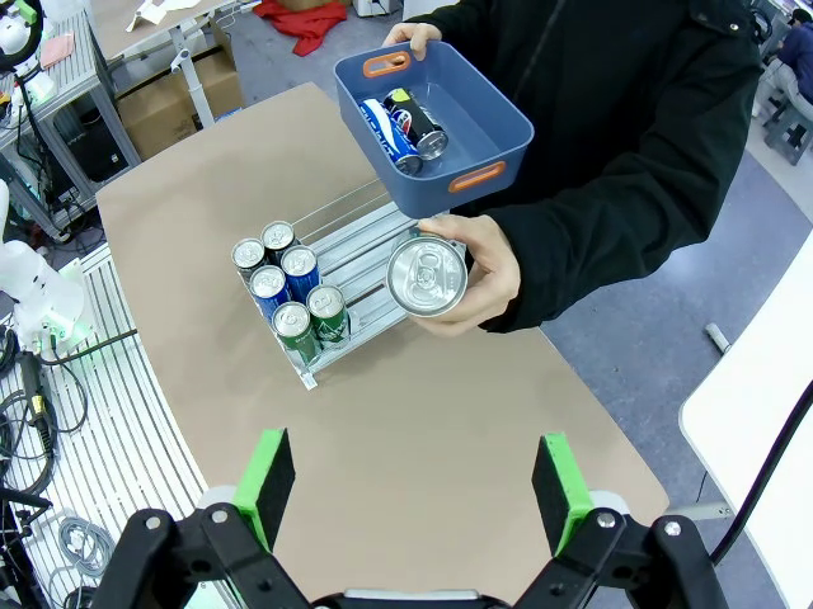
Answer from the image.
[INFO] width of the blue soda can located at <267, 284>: 5.3 centimeters
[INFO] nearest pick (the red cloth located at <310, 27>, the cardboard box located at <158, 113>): the cardboard box
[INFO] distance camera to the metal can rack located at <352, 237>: 81.7 centimeters
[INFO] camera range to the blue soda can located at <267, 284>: 62.0 centimeters
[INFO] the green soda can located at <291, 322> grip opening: 4.6 centimeters
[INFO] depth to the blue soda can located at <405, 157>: 57.0 centimeters
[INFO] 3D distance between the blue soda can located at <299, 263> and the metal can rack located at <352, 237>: 20.1 centimeters
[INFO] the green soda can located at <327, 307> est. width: 5.1 centimeters
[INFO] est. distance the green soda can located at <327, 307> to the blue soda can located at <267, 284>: 9.4 centimeters
